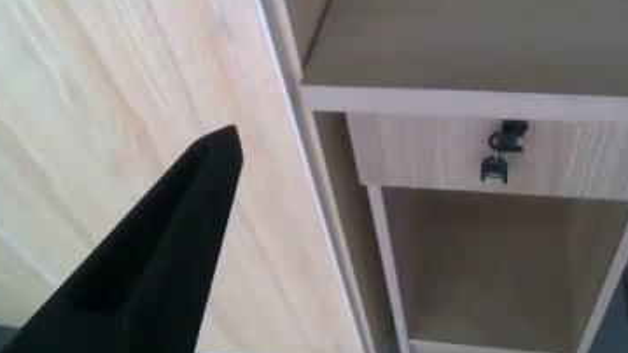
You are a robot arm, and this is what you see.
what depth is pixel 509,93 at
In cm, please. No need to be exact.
41 cm from the camera.
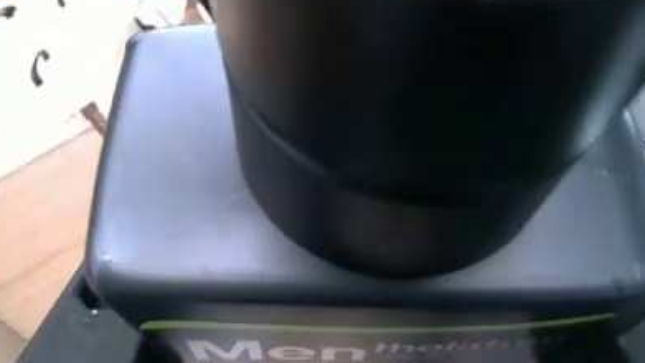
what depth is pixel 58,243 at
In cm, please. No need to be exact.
62 cm from the camera.
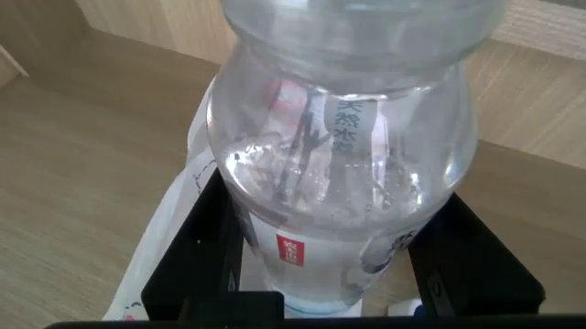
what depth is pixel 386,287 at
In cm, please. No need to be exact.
33 cm from the camera.
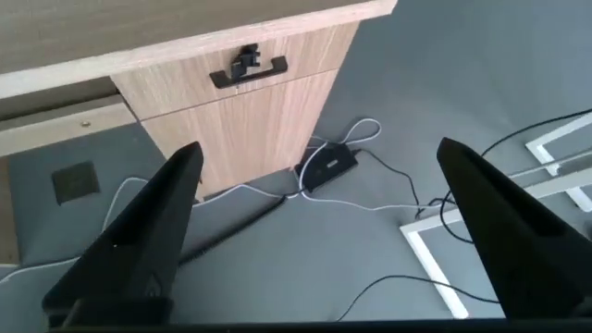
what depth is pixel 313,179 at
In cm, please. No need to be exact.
107 cm from the camera.
